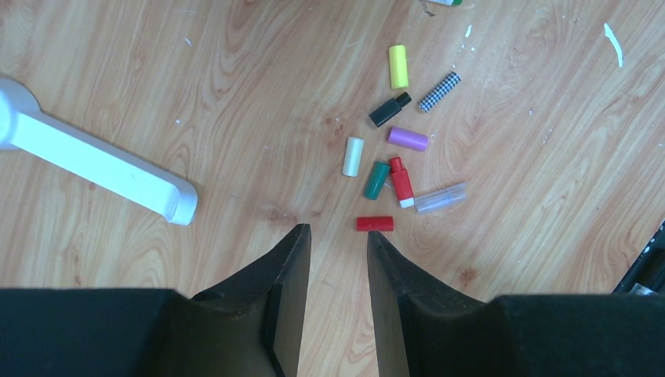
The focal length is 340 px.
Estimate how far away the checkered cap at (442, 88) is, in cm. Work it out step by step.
Actual size ≈ 3.7 cm
Endpoints: (421, 109), (458, 74)
Size in the image = sqrt((458 - 421)^2 + (109 - 74)^2) = 51 px
Depth = focal length * actual size / size in the image = 340 * 3.7 / 51 = 24.7 cm
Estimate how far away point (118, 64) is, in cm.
27.7
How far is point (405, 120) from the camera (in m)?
0.270
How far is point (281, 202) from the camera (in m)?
0.291
